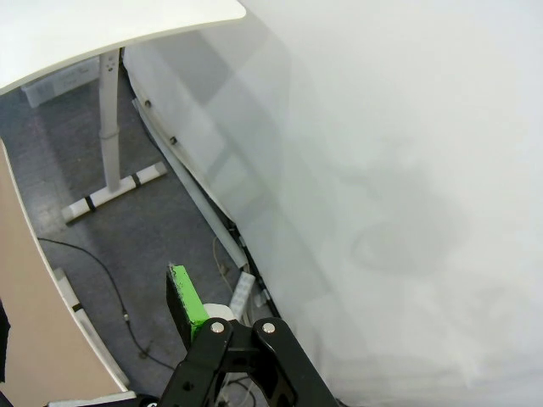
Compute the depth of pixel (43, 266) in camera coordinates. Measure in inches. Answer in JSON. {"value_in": 15.4}
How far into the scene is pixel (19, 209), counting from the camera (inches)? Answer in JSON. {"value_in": 17.1}
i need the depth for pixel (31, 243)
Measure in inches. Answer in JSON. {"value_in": 16.1}
